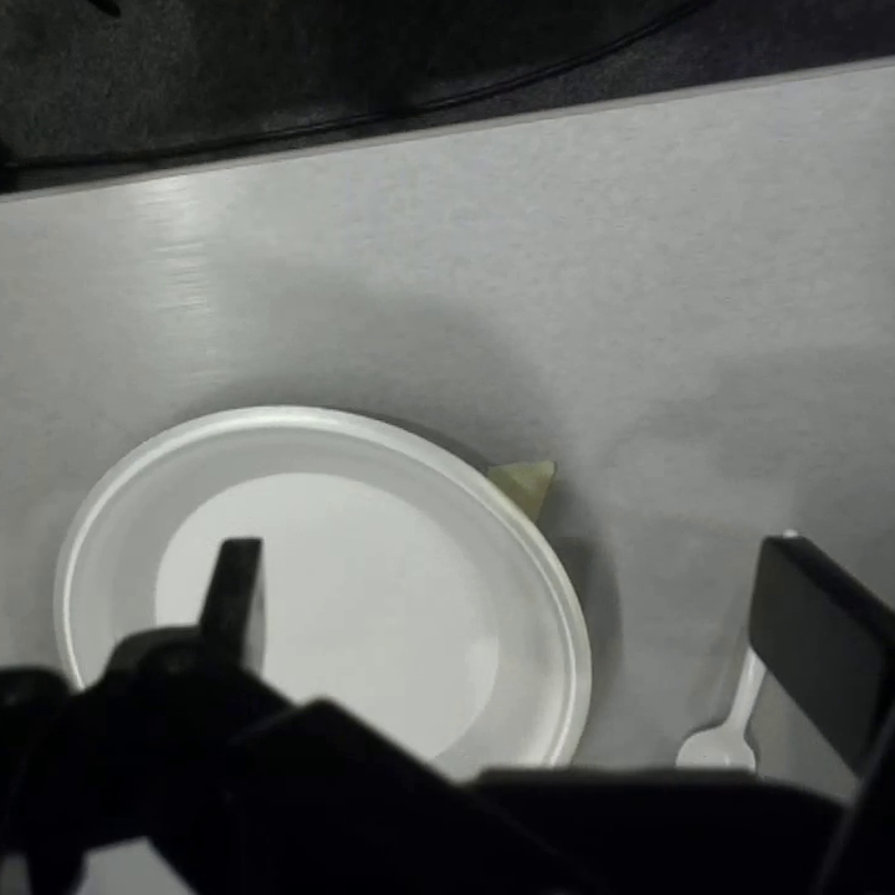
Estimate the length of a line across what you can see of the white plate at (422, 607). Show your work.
Actual size ≈ 21.5 cm
Edges: (78, 513), (588, 641)
Size in the image = √((588 − 78)² + (641 − 513)²) = 526 px
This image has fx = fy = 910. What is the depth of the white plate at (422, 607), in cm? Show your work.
Depth = focal length × actual size / size in the image = 910 × 21.5 / 526 = 37.2 cm
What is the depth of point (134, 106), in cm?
108.6
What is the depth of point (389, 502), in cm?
37.3
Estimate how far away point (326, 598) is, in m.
0.39
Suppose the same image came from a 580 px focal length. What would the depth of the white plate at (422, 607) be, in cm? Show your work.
Depth = focal length × actual size / size in the image = 580 × 21.5 / 526 = 23.7 cm
